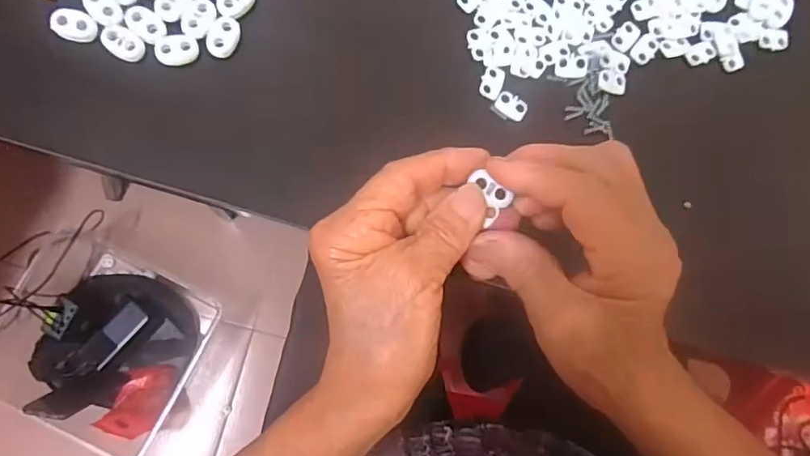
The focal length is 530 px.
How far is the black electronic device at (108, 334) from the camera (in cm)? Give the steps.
Edge pixels: (78, 372), (142, 309)
Actual size ~ 16.1 cm
Size in pixels = sqrt((142 - 78)**2 + (372 - 309)**2) = 90 px
Depth = focal length * actual size / size in pixels = 530 * 16.1 / 90 = 94.8 cm
